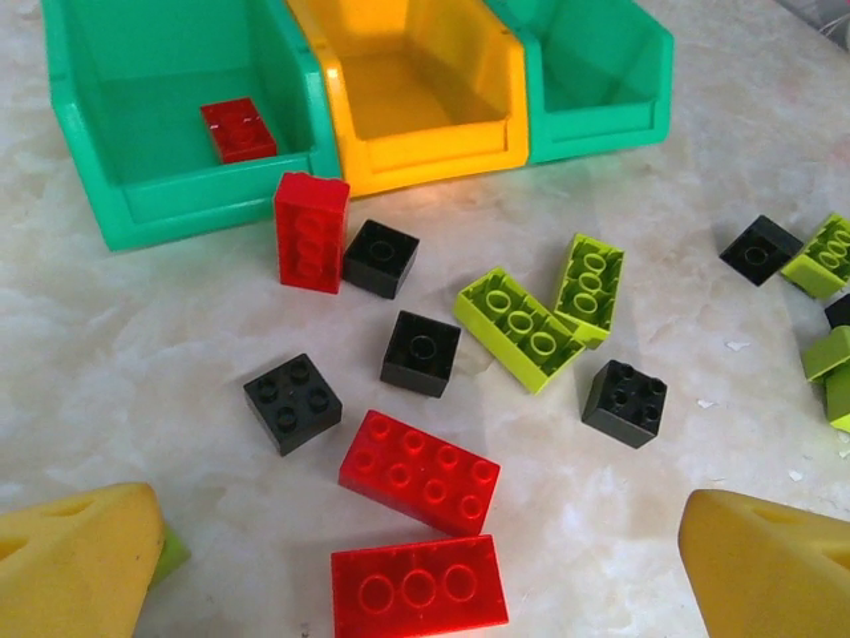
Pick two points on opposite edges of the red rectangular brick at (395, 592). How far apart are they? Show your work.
Actual span ~ 6.4 cm
Edge pixels: (333, 600), (499, 580)
Apparent span = sqrt((499 - 333)**2 + (600 - 580)**2) = 167 px
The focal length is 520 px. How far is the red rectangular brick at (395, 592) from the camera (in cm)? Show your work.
Depth = focal length * actual span / apparent span = 520 * 6.4 / 167 = 19.9 cm
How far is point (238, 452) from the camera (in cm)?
23.2
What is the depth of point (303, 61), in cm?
26.3
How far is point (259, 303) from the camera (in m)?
0.275
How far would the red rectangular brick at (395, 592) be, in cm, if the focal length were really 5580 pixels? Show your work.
Depth = focal length * actual span / apparent span = 5580 * 6.4 / 167 = 213.8 cm
